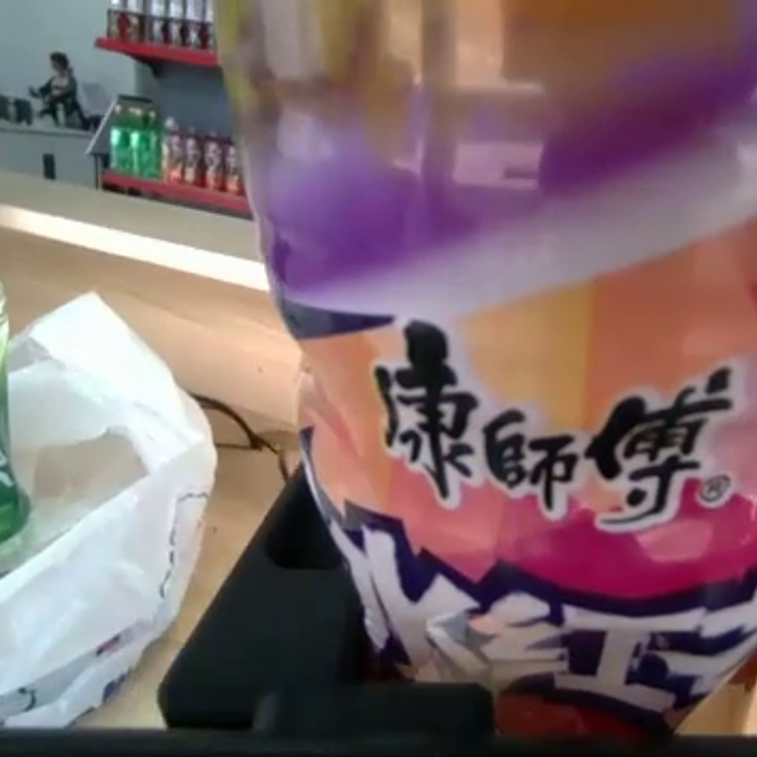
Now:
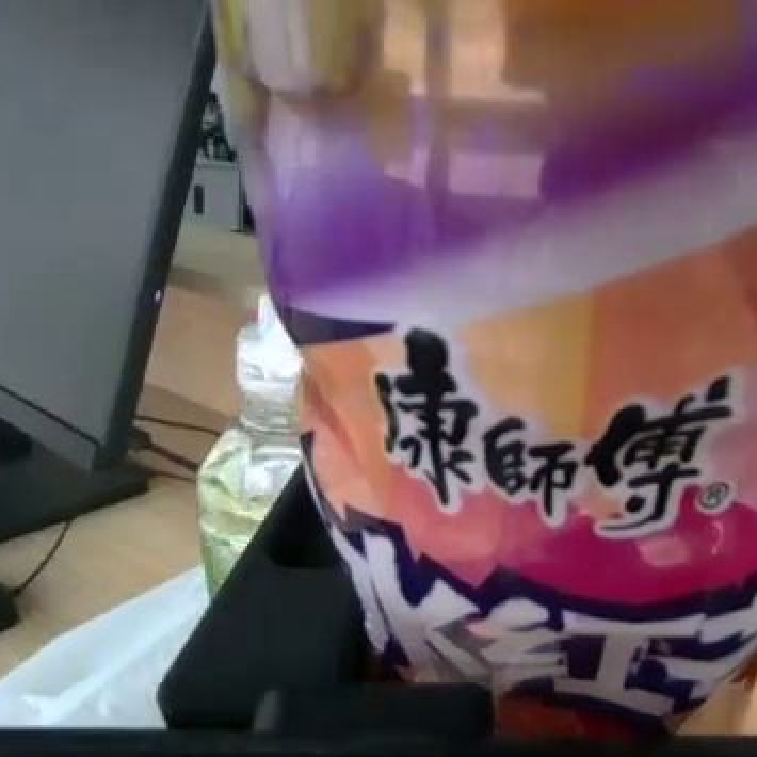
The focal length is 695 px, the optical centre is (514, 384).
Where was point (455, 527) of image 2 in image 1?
moved
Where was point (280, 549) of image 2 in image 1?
on the gripper
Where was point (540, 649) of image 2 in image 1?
moved
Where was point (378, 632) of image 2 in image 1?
moved
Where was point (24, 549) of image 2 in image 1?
out of view
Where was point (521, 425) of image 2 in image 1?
moved
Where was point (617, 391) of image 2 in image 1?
moved
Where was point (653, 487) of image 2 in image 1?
moved
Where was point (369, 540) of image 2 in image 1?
on the gripper
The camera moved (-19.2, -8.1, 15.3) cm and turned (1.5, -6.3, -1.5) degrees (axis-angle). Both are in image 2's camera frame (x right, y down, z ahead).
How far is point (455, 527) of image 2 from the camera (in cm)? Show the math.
Same point in image 1: it moved, so can't triangulate
Depth ≈ 6.2 cm
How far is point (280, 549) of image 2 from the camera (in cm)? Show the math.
Same point in image 1: it moves with the camera, so can't triangulate
Depth ≈ 8.6 cm
